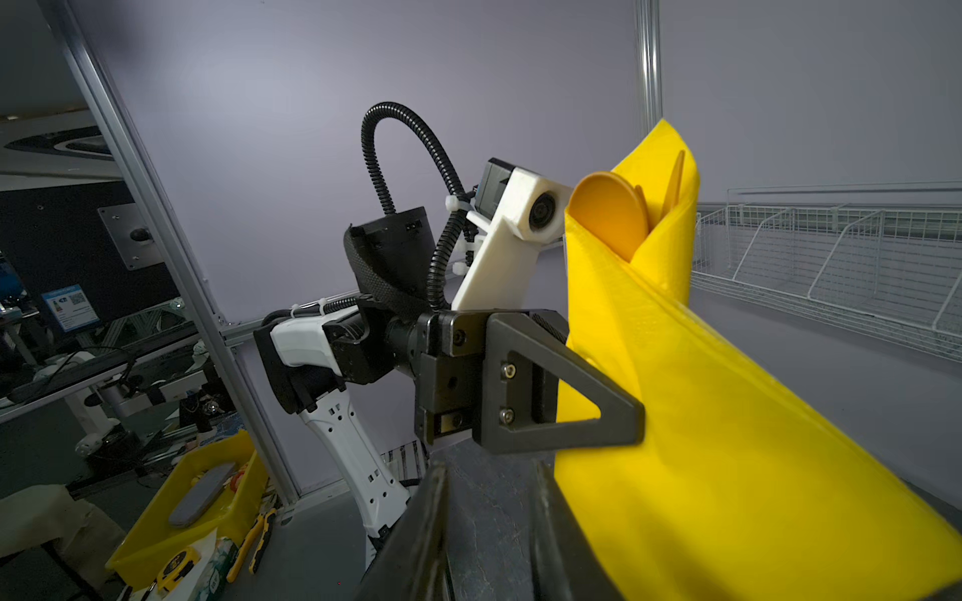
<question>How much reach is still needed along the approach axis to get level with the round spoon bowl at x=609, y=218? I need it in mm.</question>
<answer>75</answer>
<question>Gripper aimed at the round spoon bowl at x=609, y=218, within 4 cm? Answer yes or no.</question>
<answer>no</answer>
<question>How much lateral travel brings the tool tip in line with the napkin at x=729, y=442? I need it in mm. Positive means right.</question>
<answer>72</answer>
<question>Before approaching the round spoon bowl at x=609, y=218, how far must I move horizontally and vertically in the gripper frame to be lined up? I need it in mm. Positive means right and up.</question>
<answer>(53, 49)</answer>
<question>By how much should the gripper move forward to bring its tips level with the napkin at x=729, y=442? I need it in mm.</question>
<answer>7</answer>
